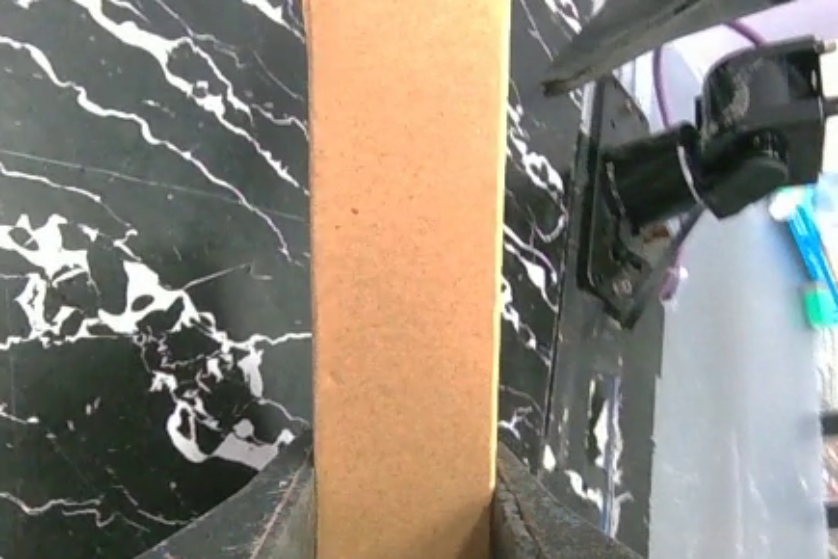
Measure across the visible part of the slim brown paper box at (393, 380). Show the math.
Real span ≈ 2.7 cm
Edge pixels: (314, 380), (496, 380)
Apparent span = 496 - 314 = 182 px
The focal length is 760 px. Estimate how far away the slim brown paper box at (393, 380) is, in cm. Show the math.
Distance = focal length * real span / apparent span = 760 * 2.7 / 182 = 11.3 cm
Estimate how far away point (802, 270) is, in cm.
90.3
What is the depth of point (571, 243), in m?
0.502
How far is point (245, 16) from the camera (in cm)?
32.6
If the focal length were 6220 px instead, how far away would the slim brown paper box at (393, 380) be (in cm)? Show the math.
Distance = focal length * real span / apparent span = 6220 * 2.7 / 182 = 92.3 cm
